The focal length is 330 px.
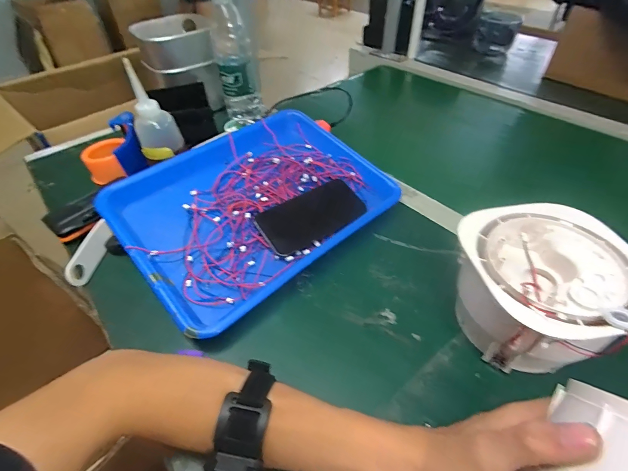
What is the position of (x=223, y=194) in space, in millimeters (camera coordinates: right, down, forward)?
(-123, -56, 457)

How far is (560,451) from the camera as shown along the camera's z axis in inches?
6.24

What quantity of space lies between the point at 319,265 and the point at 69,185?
1.662 feet

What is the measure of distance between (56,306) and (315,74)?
51.93 inches

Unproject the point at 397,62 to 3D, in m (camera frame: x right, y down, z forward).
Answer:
(0.225, -0.467, 0.901)

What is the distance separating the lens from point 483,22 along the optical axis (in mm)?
881

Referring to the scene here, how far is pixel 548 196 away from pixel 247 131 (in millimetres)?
942

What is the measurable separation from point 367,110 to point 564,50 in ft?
1.628

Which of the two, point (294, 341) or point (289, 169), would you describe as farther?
point (289, 169)

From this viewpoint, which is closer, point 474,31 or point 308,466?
point 308,466

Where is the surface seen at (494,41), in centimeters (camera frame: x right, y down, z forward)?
(48.0, -51.7, 89.0)

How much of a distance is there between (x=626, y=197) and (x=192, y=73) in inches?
43.33

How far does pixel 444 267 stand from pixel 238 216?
266mm

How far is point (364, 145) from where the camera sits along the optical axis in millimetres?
1191

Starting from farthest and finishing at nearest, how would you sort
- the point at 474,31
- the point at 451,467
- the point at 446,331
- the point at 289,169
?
the point at 474,31
the point at 289,169
the point at 446,331
the point at 451,467

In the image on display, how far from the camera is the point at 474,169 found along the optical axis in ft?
3.763

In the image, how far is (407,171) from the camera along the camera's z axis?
4.254 ft

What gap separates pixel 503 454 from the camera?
0.177 meters

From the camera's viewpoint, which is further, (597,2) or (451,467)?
(597,2)

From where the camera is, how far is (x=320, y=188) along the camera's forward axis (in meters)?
0.473

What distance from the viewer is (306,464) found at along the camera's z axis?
9.36 inches

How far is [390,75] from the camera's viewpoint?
3.123ft

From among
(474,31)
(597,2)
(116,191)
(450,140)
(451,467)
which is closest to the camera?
(451,467)
